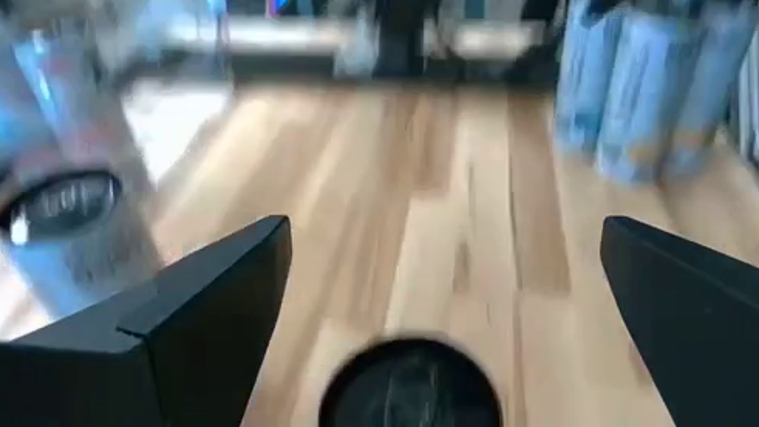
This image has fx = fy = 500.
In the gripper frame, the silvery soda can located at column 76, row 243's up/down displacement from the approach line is 2.2 inches down.
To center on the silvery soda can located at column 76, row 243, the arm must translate left.
